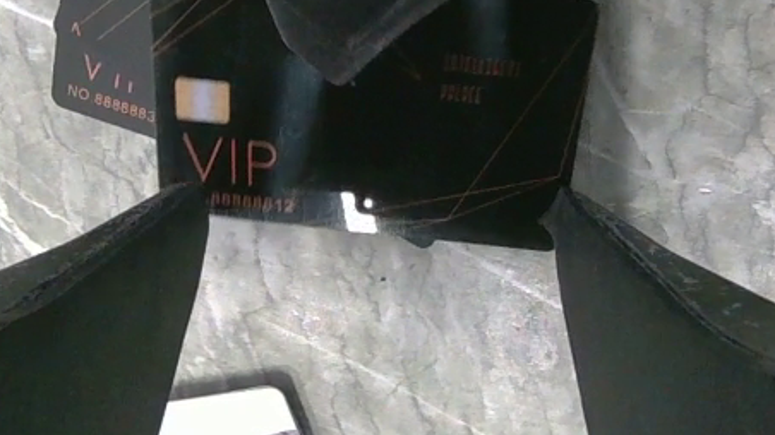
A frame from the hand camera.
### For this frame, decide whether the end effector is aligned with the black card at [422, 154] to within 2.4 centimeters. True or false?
true

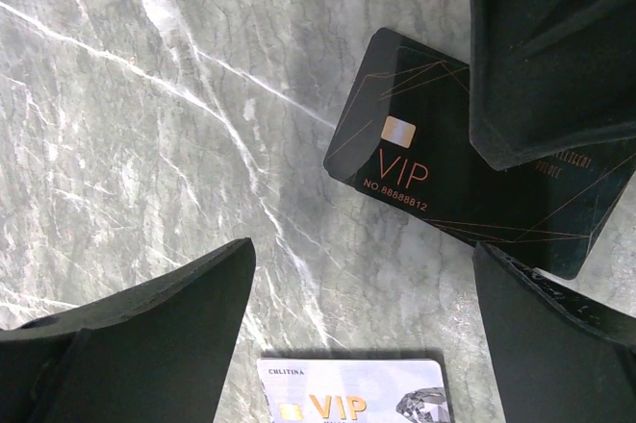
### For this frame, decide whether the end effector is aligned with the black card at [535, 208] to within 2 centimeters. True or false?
false

